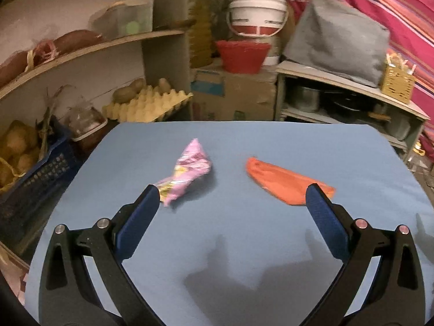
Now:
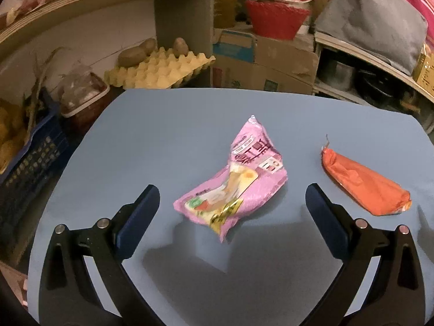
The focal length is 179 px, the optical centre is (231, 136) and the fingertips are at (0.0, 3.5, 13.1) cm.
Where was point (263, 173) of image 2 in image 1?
[191, 169]
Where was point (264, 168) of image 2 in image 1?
[194, 167]
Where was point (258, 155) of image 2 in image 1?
[194, 161]
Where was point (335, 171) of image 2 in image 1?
[253, 172]
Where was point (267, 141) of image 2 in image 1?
[204, 153]
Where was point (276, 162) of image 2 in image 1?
[205, 165]
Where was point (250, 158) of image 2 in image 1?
[188, 162]
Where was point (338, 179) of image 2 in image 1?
[256, 178]
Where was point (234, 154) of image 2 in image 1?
[179, 161]
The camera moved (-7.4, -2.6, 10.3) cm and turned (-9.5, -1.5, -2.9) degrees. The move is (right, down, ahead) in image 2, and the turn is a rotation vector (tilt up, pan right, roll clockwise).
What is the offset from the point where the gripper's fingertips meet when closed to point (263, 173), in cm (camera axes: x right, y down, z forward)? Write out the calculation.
Match in image 1: (191, 169)
Lens distortion: small
Corrected for the turn = (191, 169) rotated by (9.5, 1.5, 2.9) degrees = (196, 137)
Disparity in x = 196 − 263 = -67 px
Pixels from centre = 196 − 231 = -35 px
Depth = (focal length × move right − pixels from centre × move ahead) / disparity = (179 × (-7.4) − (-35) × 10.3) / (-67) = (-1324.6 − (-360.5)) / (-67) = -964.1 / (-67) = 14.4 cm
Right of the camera = (x − centre x) × depth / focal length = (263 − 231) × 14.4 / 179 = 2.6 cm
Down from the camera = (y − centre y) × depth / focal length = (173 − 136) × 14.4 / 179 = 3.0 cm
Offset = (right, down, depth) − fingertips = (2.6, 3.0, 14.4) − (0.0, 3.5, 13.1) = (2.6, -0.5, 1.3) cm
Would closing now pinch that exact spot? maybe
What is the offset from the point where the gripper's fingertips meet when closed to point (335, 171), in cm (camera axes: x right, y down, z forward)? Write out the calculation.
Match in image 1: (253, 172)
Lens distortion: too large to triangulate
Depth ≈ 16.7 cm
Right of the camera ≈ 11.2 cm
Down from the camera ≈ 3.8 cm
Offset = (right, down, depth) − fingertips = (11.2, 3.8, 16.7) − (0.0, 3.5, 13.1) = (11.2, 0.3, 3.6) cm
Would closing now pinch that exact spot? no
